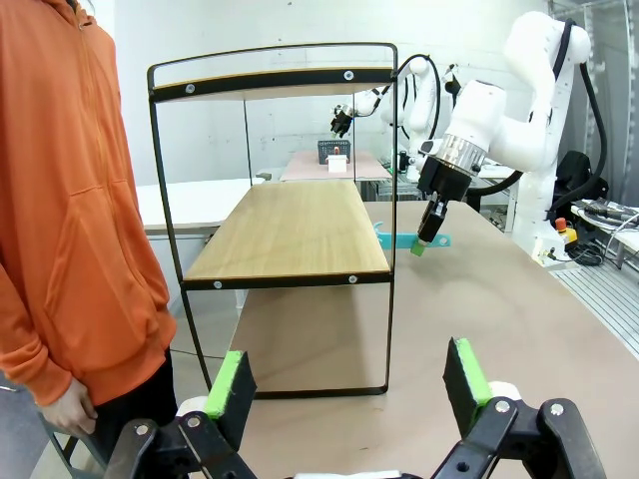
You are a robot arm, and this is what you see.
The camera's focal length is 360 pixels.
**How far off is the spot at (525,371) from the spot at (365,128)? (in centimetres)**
Approximately 272.7 centimetres

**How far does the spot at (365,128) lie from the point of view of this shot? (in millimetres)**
Approximately 2839 millimetres

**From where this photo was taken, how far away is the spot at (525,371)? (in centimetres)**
Approximately 40.1 centimetres

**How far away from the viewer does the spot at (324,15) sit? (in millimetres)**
Approximately 2738 millimetres

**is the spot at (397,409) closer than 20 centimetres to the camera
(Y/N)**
N

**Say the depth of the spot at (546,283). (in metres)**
Approximately 0.599 metres

